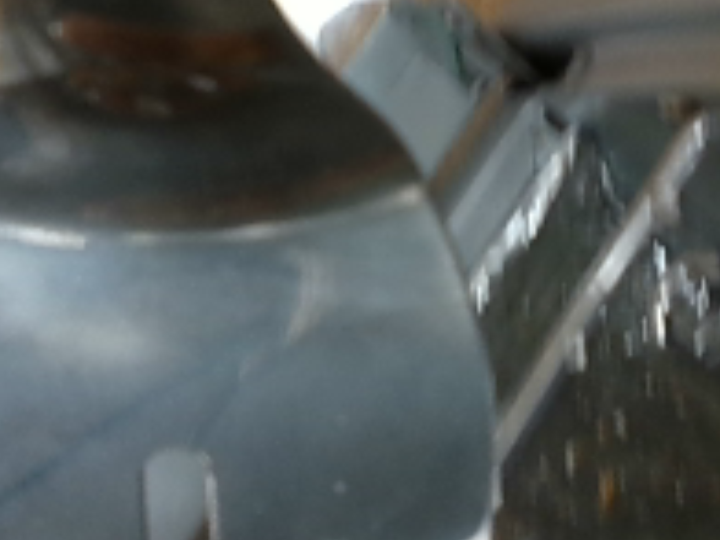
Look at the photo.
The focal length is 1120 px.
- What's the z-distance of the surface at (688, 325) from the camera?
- Close to 0.21 m.
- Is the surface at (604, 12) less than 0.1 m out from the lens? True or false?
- False.
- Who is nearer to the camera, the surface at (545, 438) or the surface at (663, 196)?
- That's the surface at (663, 196).
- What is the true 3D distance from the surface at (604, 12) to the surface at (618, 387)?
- I'd say 0.08 m.
